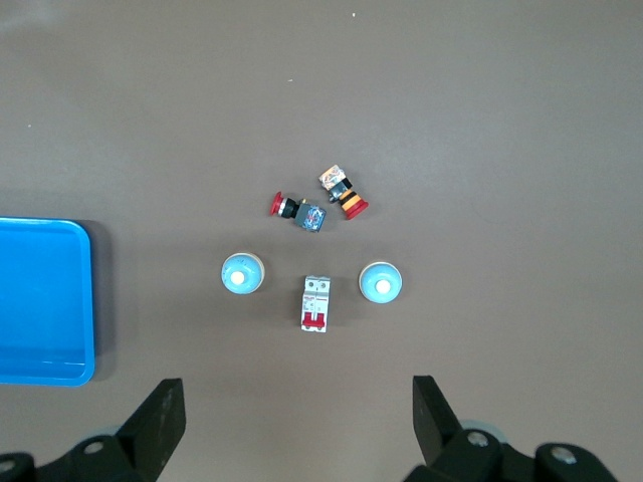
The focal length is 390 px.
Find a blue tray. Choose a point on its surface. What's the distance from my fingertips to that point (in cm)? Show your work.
Where the fingertips would meet: pixel (298, 384), depth ≈ 16.4 cm
Blue tray: pixel (45, 260), depth ≈ 60.8 cm
Ahead = object depth - fingertip depth = 60.8 - 16.4 = 44.4 cm
Right of the fingertips ≈ -42.8 cm
Down from the fingertips ≈ -3.1 cm
Straight-line distance = sqrt(ahead^2 + right^2 + down^2) = sqrt(44.4^2 + (-42.8)^2 + (-3.1)^2) = 61.7 cm
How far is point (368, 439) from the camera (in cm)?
62.9
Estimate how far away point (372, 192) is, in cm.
58.2
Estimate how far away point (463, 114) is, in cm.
56.2
